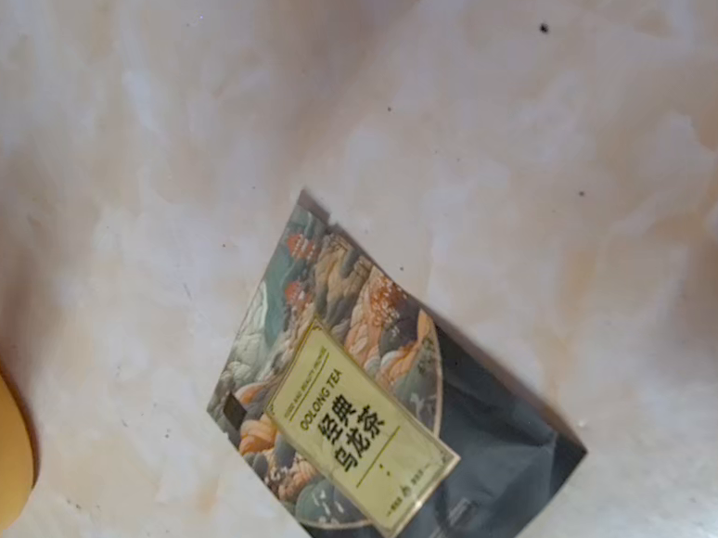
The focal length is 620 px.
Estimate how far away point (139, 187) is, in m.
0.191
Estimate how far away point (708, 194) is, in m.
0.117
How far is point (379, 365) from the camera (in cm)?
16.2
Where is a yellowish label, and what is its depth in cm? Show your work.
Location: (343, 421)
Edges: (288, 370), (425, 500)
Apparent span = √((425 - 288)² + (500 - 370)²) = 189 px
Real span ≈ 5.0 cm
Distance from the camera = focal length · real span / apparent span = 620 · 5.0 / 189 = 16.4 cm
